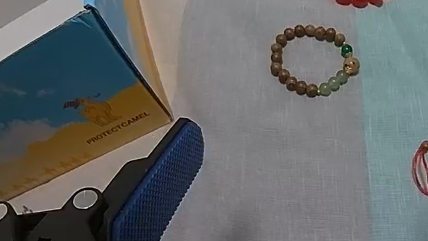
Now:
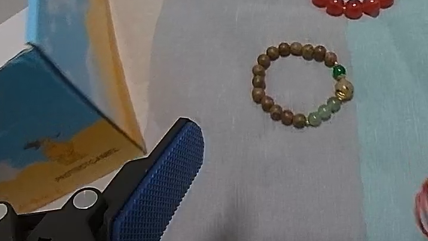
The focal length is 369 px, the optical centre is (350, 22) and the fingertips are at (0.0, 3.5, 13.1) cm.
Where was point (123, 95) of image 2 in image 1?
[154, 70]
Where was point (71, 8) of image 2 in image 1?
out of view
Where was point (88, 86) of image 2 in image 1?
[130, 52]
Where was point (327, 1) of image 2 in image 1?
out of view
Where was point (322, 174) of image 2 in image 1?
[331, 137]
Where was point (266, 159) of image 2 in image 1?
[282, 125]
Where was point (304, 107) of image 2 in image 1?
[316, 79]
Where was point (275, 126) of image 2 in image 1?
[290, 96]
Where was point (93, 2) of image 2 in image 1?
out of view
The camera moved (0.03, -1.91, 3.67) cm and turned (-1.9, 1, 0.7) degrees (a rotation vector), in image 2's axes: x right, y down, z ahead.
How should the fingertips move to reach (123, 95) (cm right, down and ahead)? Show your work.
In image 1: (154, 70)
Lens distortion: too large to triangulate
Depth by eye ≈ 21.2 cm
Right of the camera ≈ -15.4 cm
Down from the camera ≈ 4.9 cm
From the fingertips = (right, down, depth) - fingertips = (-15.4, 4.9, 21.2) - (0.0, 3.5, 13.1) = (-15.4, 1.4, 8.1) cm
Between the fingers? no
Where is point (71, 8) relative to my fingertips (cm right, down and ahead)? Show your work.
In image 1: out of view, so can't triangulate
Depth by eye ≈ 17.5 cm
Right of the camera ≈ -16.8 cm
Down from the camera ≈ -0.8 cm
From the fingertips = (right, down, depth) - fingertips = (-16.8, -0.8, 17.5) - (0.0, 3.5, 13.1) = (-16.8, -4.3, 4.4) cm
Between the fingers? no
